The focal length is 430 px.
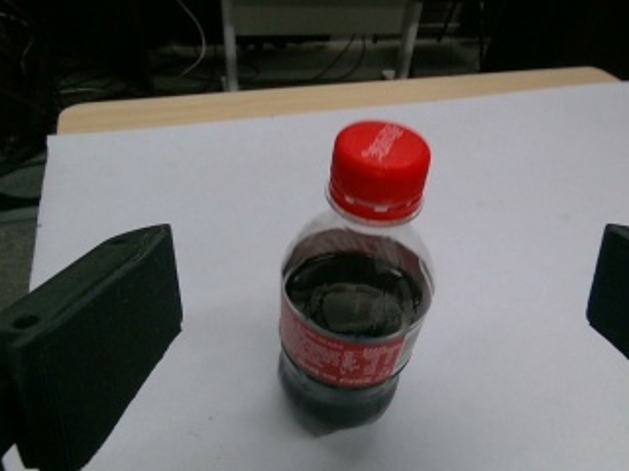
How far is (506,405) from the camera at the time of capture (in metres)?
0.24

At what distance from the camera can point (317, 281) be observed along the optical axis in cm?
16.5

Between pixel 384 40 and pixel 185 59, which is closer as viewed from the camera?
pixel 185 59

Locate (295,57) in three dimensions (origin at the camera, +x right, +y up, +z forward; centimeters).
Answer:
(-8.4, 84.0, 202.7)

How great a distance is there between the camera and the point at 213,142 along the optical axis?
405mm

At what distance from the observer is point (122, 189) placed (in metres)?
0.35

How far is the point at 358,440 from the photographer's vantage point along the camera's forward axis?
220 millimetres

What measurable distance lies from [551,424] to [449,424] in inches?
2.37

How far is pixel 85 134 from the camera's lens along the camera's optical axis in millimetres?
401

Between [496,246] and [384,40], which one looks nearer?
[496,246]

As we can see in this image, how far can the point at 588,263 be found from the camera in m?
0.32

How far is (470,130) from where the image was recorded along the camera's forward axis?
45.5 centimetres

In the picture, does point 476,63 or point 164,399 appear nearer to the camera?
point 164,399

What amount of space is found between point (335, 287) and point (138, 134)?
0.32m

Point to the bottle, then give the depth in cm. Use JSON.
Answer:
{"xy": [356, 285], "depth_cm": 16.1}

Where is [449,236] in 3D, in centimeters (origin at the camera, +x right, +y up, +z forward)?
(10.8, -0.1, 33.3)

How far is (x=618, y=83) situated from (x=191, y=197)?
0.63 meters

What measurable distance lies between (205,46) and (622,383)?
2024 millimetres
